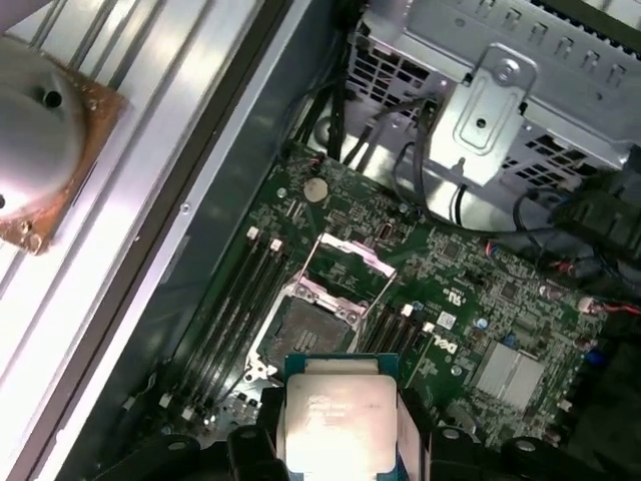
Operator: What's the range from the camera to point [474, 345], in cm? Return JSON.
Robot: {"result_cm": 32.5}
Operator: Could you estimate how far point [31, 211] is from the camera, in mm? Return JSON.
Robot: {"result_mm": 332}
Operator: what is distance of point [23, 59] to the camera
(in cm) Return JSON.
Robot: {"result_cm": 30.2}
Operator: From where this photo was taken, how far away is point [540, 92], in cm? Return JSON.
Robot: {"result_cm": 25.0}
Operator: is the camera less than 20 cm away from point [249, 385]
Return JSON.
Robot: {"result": false}
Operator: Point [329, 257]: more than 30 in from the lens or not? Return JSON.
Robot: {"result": false}
